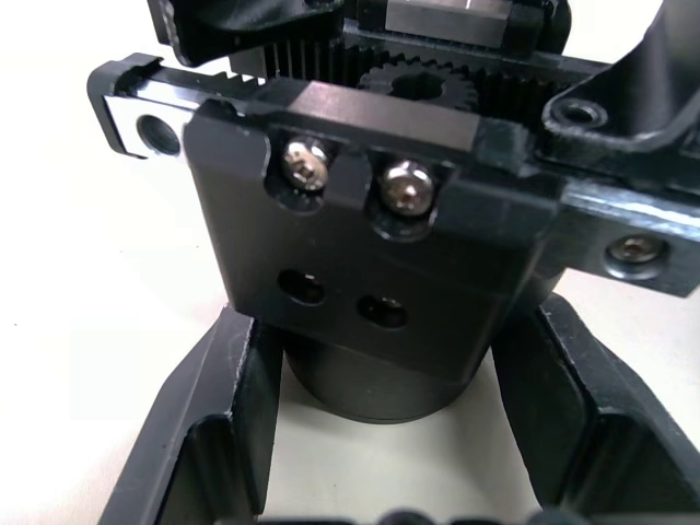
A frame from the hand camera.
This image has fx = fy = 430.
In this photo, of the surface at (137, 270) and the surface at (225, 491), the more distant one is the surface at (137, 270).
